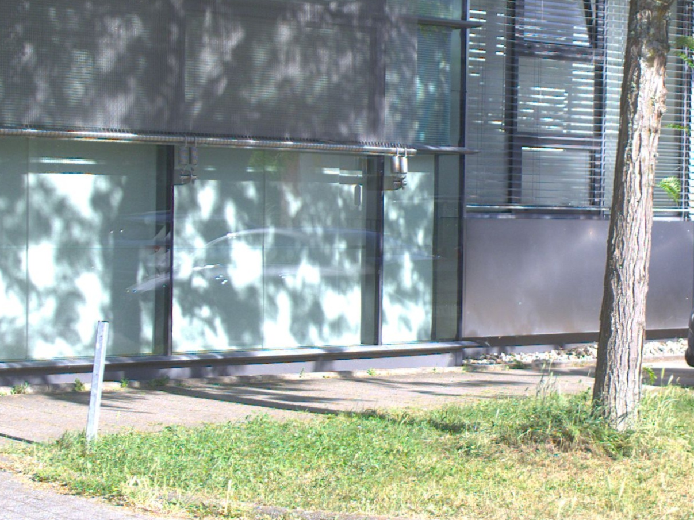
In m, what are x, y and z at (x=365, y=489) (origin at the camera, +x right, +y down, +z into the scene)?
(0.10, 1.20, 10.37)

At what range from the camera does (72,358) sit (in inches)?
696

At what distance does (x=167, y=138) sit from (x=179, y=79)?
1.56ft

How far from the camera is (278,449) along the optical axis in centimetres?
1160

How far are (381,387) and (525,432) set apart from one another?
3706 millimetres

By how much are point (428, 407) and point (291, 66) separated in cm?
305

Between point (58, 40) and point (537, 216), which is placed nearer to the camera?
point (58, 40)

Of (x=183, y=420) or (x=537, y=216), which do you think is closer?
(x=183, y=420)

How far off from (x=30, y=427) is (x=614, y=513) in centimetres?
400

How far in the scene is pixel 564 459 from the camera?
1150cm

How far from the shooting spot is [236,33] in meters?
15.2

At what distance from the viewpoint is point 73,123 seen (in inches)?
554

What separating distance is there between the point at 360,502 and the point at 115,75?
5.17 meters

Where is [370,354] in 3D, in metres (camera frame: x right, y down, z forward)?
(0.19, 0.77, 16.14)

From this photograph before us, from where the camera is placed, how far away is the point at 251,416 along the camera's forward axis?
13.2m

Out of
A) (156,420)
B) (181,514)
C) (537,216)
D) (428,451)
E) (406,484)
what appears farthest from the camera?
(537,216)

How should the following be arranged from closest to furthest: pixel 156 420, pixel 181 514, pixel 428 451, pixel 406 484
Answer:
pixel 181 514 → pixel 406 484 → pixel 428 451 → pixel 156 420

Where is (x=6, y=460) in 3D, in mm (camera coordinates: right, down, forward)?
(-1935, 1130, 11120)

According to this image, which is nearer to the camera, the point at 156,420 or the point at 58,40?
the point at 156,420

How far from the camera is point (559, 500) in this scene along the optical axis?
1036 centimetres

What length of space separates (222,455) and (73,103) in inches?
148

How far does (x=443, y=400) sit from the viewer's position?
48.6 ft

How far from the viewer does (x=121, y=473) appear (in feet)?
34.8
